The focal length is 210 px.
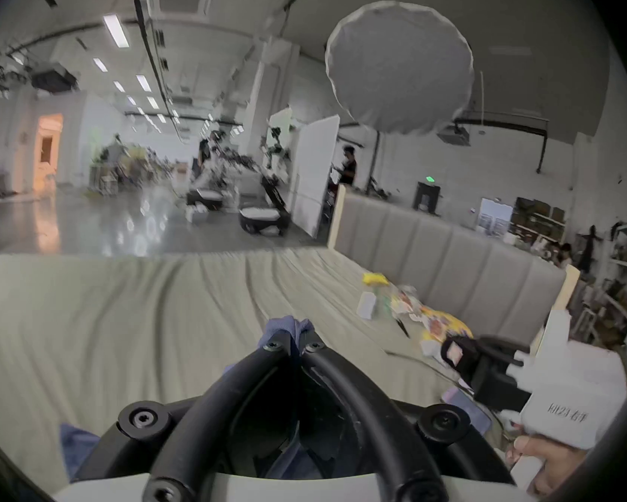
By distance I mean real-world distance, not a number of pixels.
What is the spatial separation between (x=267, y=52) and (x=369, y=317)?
495.8 centimetres

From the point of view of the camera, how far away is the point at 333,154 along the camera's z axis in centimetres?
256.7

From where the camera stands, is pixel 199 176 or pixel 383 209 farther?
pixel 199 176

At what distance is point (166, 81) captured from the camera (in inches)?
169.94

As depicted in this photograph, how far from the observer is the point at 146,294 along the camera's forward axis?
1.578 ft

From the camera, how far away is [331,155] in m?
2.594

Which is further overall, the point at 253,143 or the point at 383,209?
the point at 253,143

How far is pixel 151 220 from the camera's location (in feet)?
8.442

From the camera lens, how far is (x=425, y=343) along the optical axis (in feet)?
1.827

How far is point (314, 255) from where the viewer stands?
108.3cm

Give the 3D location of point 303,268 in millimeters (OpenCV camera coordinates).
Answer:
(-41, 73, 915)

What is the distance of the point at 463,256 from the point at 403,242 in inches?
10.90

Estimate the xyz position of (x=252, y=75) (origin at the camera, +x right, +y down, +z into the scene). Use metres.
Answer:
(-1.777, -5.380, 4.896)

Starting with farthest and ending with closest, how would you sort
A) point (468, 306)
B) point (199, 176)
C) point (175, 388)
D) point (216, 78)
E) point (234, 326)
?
point (216, 78)
point (199, 176)
point (468, 306)
point (234, 326)
point (175, 388)

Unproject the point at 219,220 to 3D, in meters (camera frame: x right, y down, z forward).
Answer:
(-1.522, -0.496, 3.231)

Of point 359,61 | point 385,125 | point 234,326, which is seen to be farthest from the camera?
point 385,125

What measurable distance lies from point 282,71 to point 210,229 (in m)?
5.288

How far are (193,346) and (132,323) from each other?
0.175 m

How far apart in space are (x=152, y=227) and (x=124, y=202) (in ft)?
6.420

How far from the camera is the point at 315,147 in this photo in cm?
297.9

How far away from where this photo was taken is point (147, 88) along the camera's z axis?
391.2 centimetres

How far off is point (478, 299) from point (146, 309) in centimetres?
104.4

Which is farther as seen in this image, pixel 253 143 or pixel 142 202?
pixel 253 143
